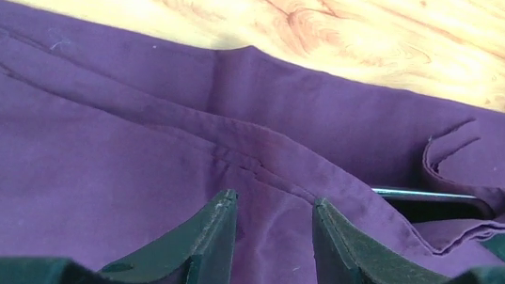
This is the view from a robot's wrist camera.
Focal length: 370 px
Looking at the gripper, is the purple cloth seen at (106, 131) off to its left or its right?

That's left.

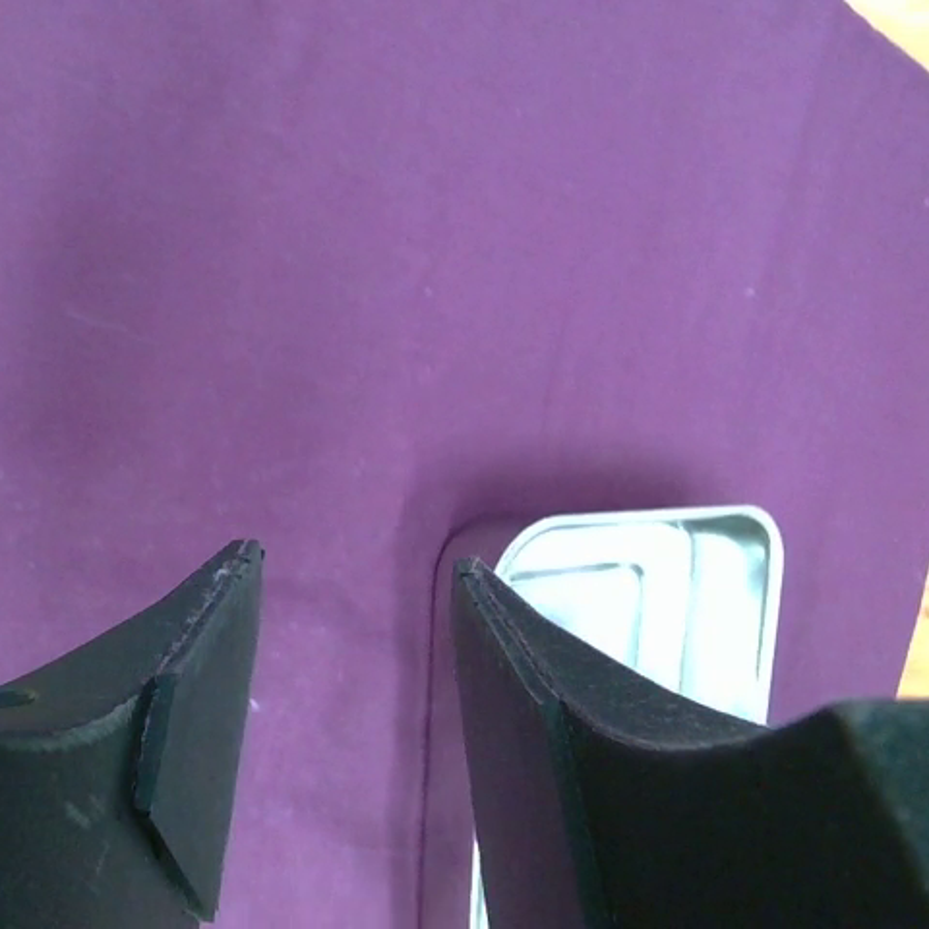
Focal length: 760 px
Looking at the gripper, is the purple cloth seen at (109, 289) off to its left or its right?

That's left.

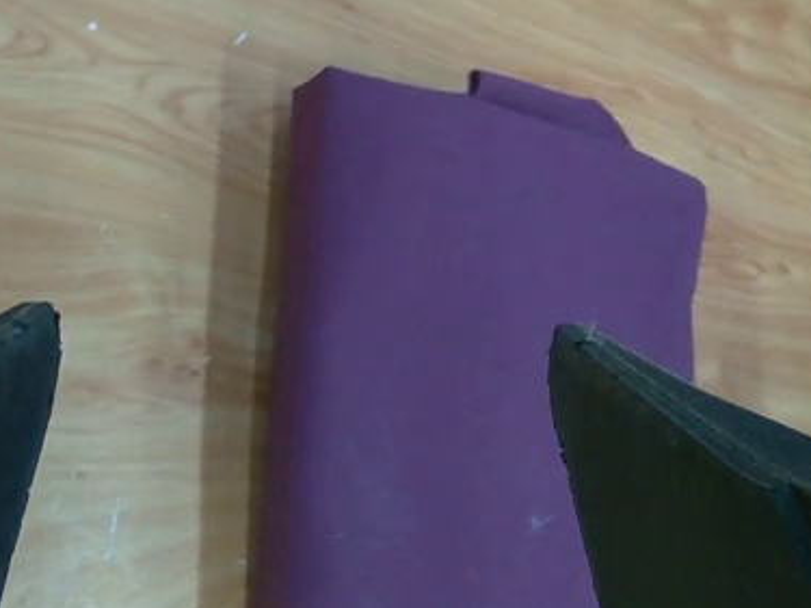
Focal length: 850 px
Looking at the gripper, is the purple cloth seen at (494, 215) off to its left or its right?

That's right.

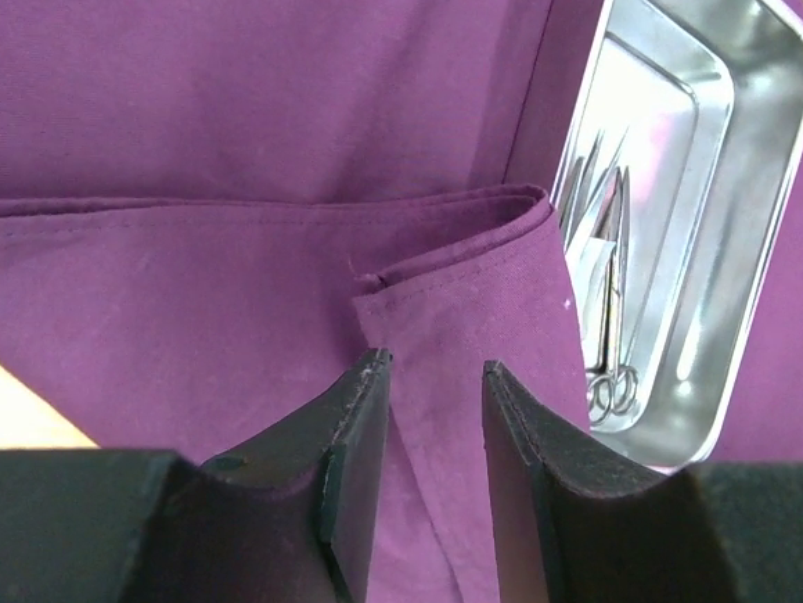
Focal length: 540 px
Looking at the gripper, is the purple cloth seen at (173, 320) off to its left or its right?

That's left.

